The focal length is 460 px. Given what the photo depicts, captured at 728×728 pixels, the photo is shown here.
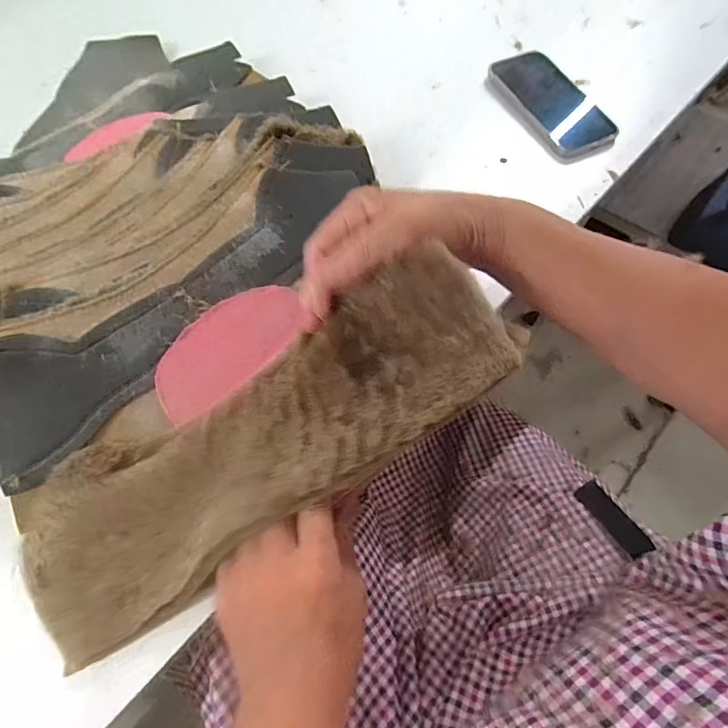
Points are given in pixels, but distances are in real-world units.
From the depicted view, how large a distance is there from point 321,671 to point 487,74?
1.962 feet

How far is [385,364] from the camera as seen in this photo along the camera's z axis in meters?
0.29

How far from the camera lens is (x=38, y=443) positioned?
30.7 cm

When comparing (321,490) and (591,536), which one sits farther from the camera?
(591,536)

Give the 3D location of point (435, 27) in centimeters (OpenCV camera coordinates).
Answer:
(8.9, -42.2, 57.8)

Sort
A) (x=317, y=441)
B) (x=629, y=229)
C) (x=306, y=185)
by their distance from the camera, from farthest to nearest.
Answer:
(x=629, y=229), (x=306, y=185), (x=317, y=441)

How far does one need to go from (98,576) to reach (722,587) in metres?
0.36

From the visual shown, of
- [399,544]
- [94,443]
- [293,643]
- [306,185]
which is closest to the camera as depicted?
[293,643]

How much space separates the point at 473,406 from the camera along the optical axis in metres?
0.60

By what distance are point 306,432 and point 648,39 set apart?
648 mm

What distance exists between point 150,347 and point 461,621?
1.113 ft

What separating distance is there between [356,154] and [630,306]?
0.26 m

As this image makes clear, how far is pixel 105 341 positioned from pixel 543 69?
53.8 centimetres

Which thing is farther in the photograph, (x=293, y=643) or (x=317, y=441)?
(x=317, y=441)

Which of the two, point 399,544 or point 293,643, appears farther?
point 399,544

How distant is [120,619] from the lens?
284mm

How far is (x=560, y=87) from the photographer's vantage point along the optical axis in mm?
513

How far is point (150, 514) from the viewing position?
29.8cm

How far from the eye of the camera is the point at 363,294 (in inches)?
11.49

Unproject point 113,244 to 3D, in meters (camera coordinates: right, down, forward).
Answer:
(-0.185, -0.088, 0.340)

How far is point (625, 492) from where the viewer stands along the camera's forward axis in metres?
1.00

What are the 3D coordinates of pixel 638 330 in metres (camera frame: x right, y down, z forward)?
(0.169, -0.021, 0.284)

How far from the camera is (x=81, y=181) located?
387 millimetres
